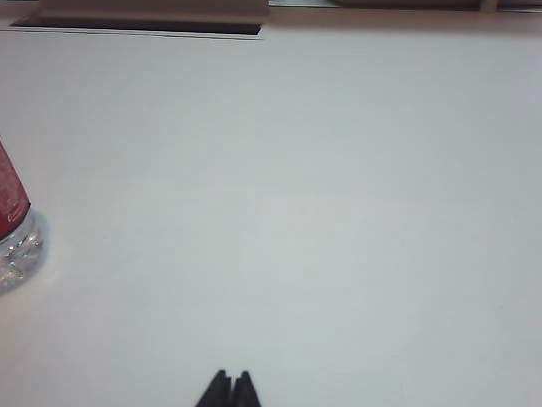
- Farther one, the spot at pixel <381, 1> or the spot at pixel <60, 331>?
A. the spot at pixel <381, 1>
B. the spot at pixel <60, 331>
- A
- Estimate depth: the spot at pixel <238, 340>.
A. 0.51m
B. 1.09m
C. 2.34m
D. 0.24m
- D
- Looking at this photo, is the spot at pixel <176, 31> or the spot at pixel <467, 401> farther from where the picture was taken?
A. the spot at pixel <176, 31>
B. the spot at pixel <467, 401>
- A
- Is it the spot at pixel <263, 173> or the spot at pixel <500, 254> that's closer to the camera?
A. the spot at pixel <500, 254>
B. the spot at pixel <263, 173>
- A
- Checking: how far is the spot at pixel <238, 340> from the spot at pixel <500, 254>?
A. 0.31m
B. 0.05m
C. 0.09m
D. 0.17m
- D
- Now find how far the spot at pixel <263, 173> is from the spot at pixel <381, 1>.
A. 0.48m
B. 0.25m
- A
